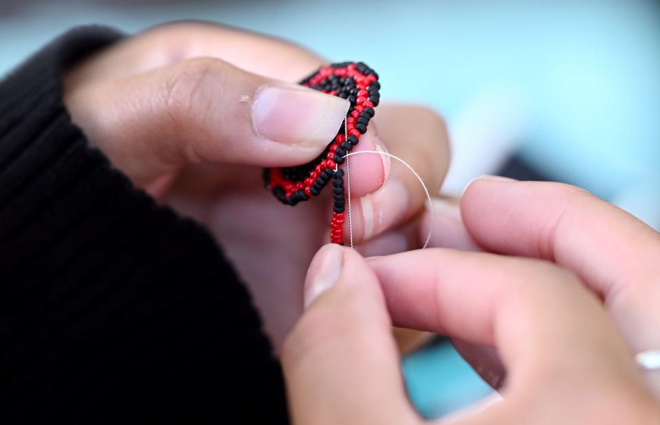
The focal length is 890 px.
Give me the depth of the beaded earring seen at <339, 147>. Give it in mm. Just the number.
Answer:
166
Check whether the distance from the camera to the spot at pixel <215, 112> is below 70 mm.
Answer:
No
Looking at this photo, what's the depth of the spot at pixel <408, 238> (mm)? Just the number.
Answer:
189
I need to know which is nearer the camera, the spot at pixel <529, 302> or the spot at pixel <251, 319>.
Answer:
spot at pixel <529, 302>
